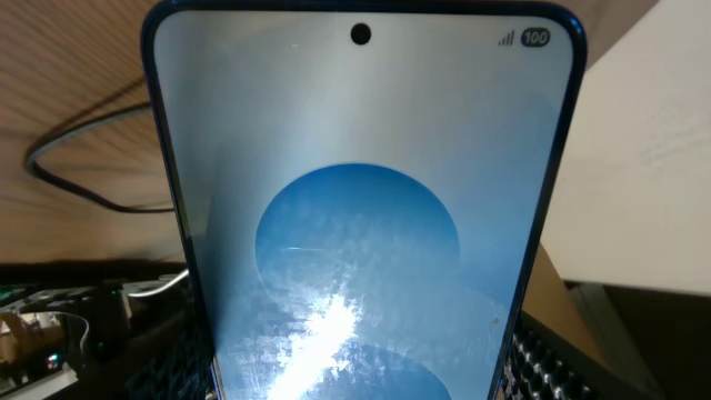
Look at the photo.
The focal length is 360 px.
Work out whether point (337, 49) or point (591, 51) is the more distant one.
=> point (591, 51)
Work out whether point (656, 123) or point (400, 155) is the more distant one.
=> point (656, 123)
Work out whether point (683, 30) or point (180, 205) is the more distant one.
=> point (683, 30)
Estimate depth: point (348, 262). [centimeters] Roughly is fine.
=> 8
What's the length of the vector from point (656, 123) to point (400, 155), in centimeters? Roughly is fine.
=> 56
Could you tell me how far apart point (348, 262) and point (683, 30) really are, in centimeters? Roughly is fine.
=> 51
